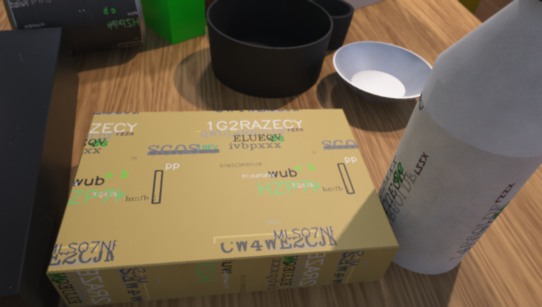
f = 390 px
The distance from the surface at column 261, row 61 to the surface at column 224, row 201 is 15.6 centimeters.
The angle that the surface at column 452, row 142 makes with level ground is 90°.
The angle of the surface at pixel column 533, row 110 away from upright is 30°.
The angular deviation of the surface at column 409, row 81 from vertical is 50°.
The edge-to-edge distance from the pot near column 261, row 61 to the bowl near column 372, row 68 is 0.8 centimeters.
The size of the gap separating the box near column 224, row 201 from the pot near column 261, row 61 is 6.3 centimeters.
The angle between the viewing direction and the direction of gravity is 46°.
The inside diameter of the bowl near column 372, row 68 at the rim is 9.6 centimeters.
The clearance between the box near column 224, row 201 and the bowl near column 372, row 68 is 5.1 centimeters.
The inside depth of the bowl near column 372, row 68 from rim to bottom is 2.1 centimeters.
